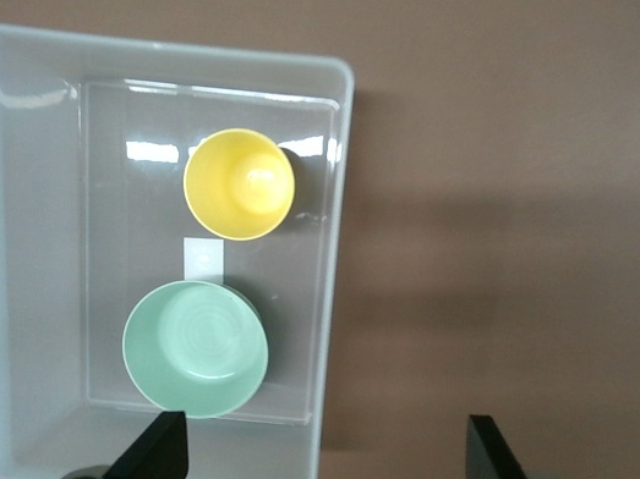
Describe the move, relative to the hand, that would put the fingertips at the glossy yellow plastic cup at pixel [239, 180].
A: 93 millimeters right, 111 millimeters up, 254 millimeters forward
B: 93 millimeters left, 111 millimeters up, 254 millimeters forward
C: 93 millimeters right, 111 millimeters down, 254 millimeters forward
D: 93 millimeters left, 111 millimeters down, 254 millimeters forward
B
